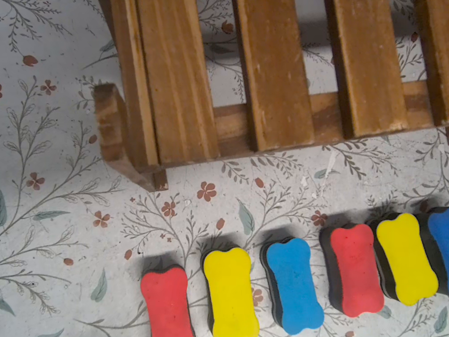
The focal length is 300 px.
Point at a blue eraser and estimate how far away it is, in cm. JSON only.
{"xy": [296, 308], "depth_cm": 24.4}
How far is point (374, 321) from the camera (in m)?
0.267
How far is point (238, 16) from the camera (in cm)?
11.7
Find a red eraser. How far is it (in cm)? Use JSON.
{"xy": [164, 286], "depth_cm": 23.6}
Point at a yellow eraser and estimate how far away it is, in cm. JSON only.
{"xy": [233, 320], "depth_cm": 23.9}
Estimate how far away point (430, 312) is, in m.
0.272
